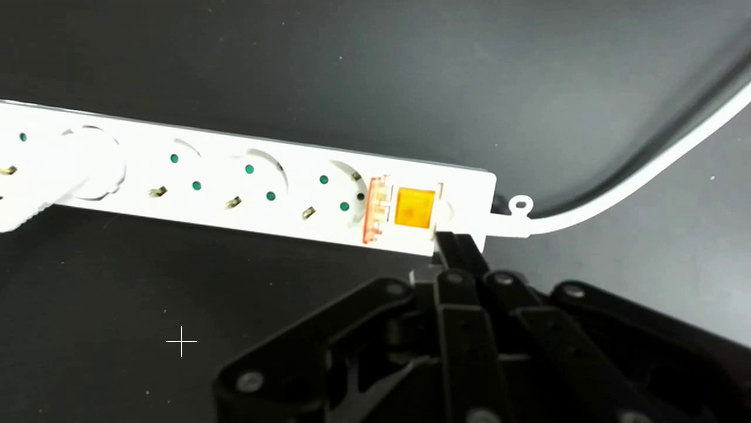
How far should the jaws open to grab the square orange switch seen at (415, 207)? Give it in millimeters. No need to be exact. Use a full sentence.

The physical width of the square orange switch seen at (415, 207) comes out to 19 mm.

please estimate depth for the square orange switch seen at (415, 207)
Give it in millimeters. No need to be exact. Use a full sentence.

From the lens, the square orange switch seen at (415, 207) is about 230 mm away.

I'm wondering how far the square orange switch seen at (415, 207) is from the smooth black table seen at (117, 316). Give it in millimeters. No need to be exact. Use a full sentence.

Between the smooth black table seen at (117, 316) and the square orange switch seen at (415, 207), the distance is 209 mm.

